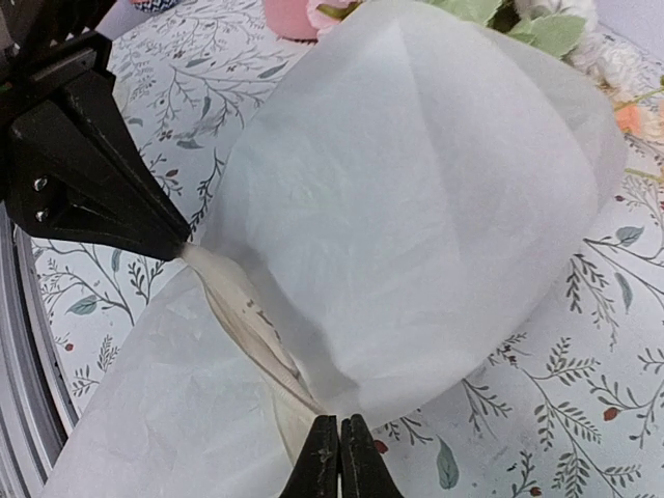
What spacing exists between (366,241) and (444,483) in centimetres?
12.4

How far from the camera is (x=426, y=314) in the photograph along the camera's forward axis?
12.5 centimetres

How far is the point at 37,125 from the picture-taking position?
84 mm

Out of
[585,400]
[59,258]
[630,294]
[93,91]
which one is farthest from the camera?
[59,258]

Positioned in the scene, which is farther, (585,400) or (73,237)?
(585,400)

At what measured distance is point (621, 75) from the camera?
7.74 inches

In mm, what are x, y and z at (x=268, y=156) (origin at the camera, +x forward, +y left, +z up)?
(162, 31, 43)

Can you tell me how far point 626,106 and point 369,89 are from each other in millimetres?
219

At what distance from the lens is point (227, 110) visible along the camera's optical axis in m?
0.289

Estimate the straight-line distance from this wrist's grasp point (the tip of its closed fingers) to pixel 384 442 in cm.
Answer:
7.7

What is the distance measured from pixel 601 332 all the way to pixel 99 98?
27.2 cm

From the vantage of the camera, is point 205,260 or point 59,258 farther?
point 59,258

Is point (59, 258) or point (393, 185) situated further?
point (59, 258)

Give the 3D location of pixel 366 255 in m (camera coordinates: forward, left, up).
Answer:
(0.139, -0.013, -0.004)

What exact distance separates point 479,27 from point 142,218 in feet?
0.528

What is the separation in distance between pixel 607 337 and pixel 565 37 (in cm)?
16.2

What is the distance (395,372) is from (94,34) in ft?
0.637

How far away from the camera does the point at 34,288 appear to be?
8.80 inches

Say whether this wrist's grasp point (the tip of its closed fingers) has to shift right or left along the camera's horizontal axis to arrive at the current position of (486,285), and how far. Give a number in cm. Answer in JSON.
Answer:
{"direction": "right", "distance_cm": 5.4}

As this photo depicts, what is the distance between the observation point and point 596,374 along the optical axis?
0.493 ft

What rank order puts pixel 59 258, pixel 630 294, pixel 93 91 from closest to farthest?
pixel 93 91 → pixel 630 294 → pixel 59 258

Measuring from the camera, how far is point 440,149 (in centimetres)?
13.0

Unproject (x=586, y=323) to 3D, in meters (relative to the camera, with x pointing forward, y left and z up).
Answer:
(0.165, -0.145, -0.044)

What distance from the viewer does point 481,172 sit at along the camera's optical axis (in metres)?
0.124

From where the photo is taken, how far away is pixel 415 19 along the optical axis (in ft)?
0.437

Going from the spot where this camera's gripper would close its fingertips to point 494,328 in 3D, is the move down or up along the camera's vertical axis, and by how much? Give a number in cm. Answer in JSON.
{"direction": "up", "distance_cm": 2.2}

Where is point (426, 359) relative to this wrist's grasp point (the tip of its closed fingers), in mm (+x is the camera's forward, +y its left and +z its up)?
(30, -33, 11)
